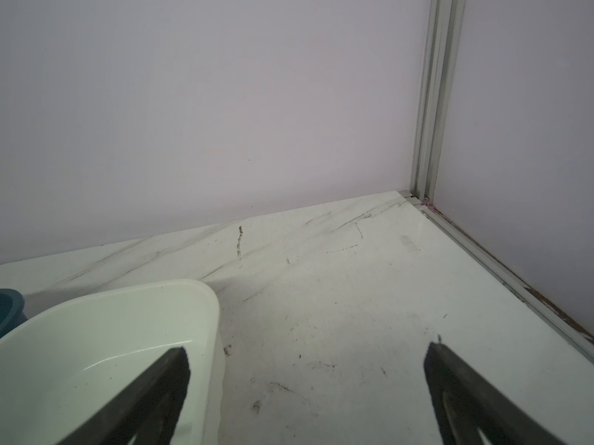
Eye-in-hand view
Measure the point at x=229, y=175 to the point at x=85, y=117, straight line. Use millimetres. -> 200mm.
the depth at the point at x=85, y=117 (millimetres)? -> 342mm.
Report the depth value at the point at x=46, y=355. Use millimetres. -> 205mm.
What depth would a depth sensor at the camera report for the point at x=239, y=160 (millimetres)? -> 402mm.
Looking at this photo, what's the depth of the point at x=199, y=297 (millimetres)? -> 212mm.
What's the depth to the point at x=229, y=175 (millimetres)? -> 411mm.
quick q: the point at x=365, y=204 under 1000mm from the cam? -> Yes.
